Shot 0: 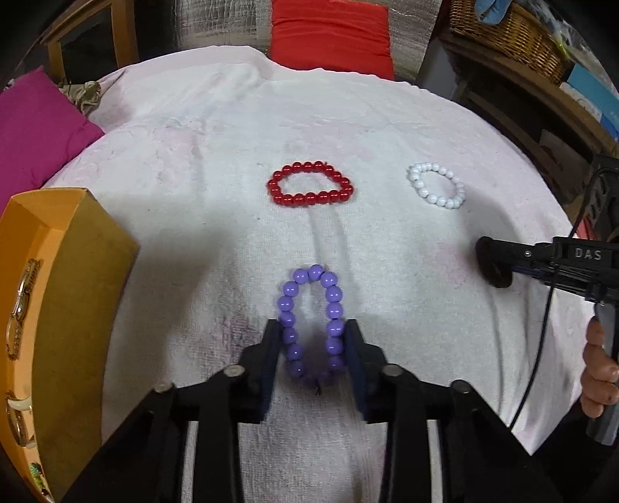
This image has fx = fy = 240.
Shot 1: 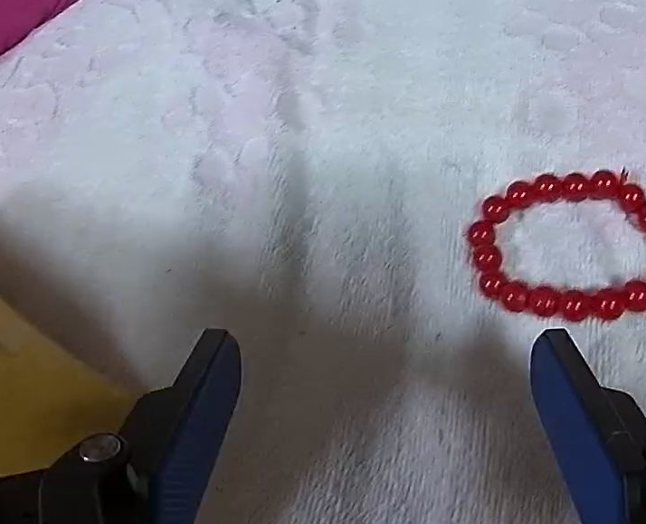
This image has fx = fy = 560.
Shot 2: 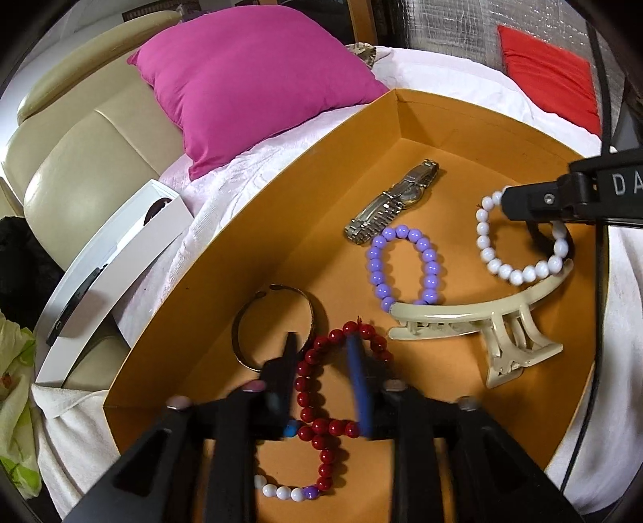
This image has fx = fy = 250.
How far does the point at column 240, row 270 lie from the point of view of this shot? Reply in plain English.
The camera's distance to the point at column 240, row 270 comes out to 6.3 inches.
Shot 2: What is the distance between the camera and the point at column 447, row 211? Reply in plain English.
Along the camera's viewing axis, the point at column 447, row 211 is 6.5 inches out.
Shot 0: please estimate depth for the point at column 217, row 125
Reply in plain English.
The image puts the point at column 217, row 125 at a depth of 9.1 inches.
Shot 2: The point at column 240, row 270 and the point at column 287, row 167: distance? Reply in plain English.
The distance separating the point at column 240, row 270 and the point at column 287, row 167 is roughly 2.9 inches.
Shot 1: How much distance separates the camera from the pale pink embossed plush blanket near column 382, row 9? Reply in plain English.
Along the camera's viewing axis, the pale pink embossed plush blanket near column 382, row 9 is 9.5 inches out.
